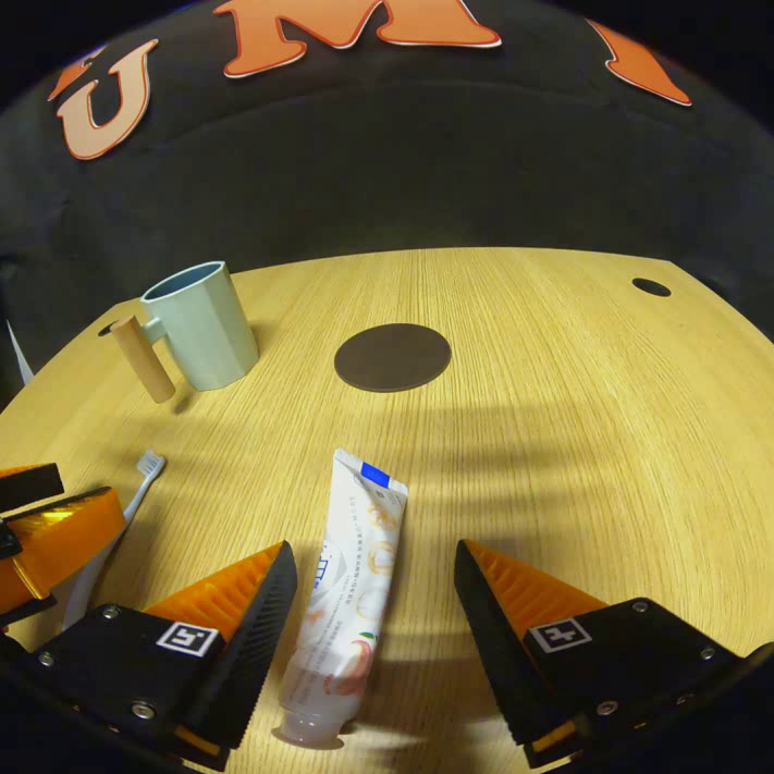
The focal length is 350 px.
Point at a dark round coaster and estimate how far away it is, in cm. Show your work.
Location: (392, 357)
Endpoints: (335, 357), (450, 357)
Span in pixels = 450 - 335 = 115 px
True span ≈ 8.9 cm
Depth = focal length × true span / span in pixels = 350 × 8.9 / 115 = 27.1 cm
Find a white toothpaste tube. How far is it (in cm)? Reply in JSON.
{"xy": [339, 633], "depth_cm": 10.5}
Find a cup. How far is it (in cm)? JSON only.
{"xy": [194, 308], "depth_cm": 22.2}
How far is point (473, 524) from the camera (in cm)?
15.6
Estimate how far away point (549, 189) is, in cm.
33.5
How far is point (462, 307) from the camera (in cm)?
31.2
